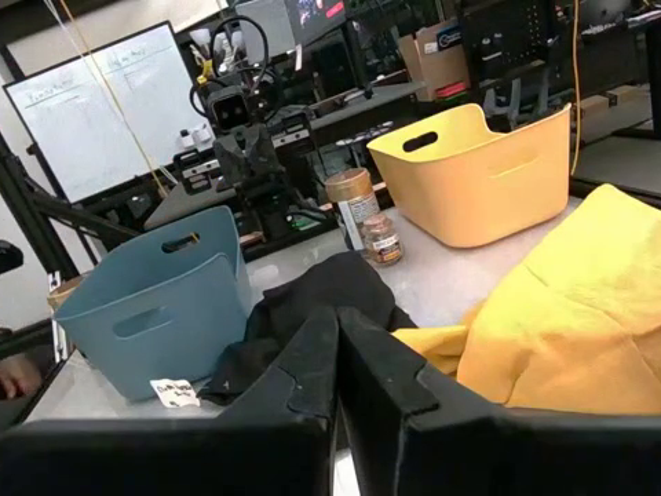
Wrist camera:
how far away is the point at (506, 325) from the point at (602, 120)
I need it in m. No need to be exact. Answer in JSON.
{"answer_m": 3.95}

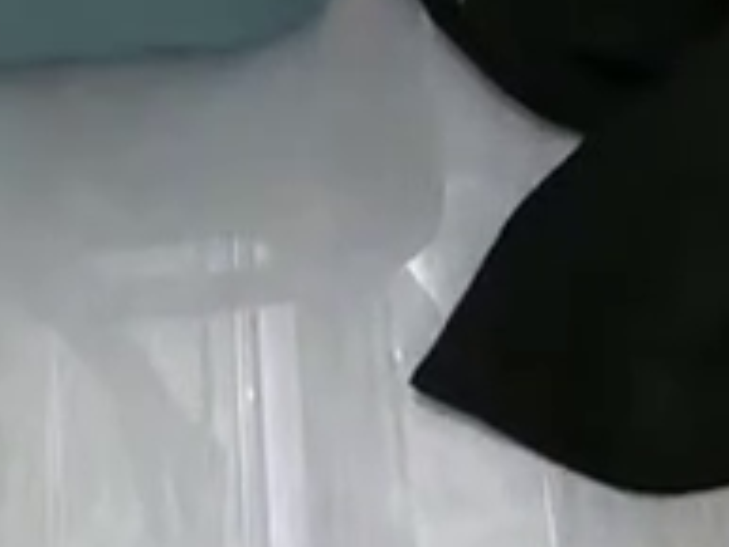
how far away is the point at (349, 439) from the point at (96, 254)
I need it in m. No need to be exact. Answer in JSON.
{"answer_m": 0.09}

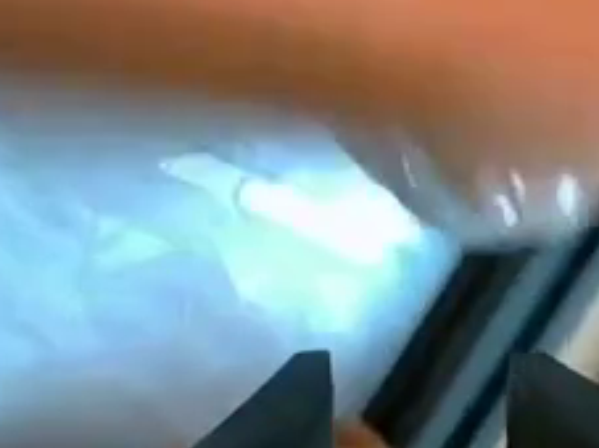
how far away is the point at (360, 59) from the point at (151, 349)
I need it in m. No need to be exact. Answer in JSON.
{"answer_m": 0.07}

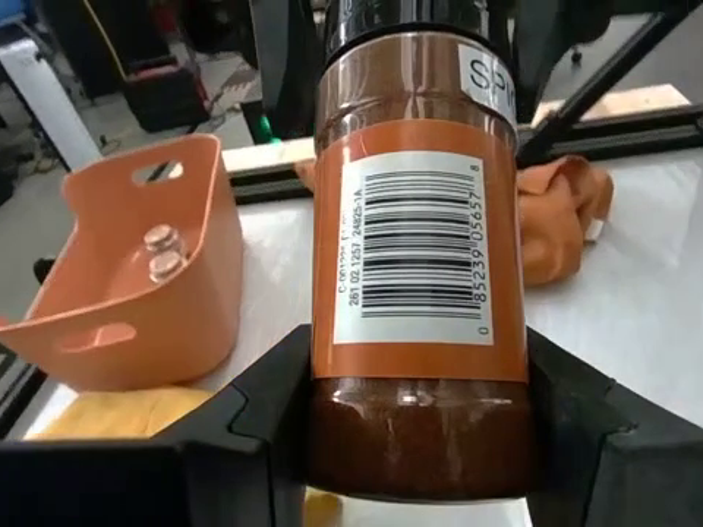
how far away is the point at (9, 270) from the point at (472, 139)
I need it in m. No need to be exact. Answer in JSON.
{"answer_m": 2.96}

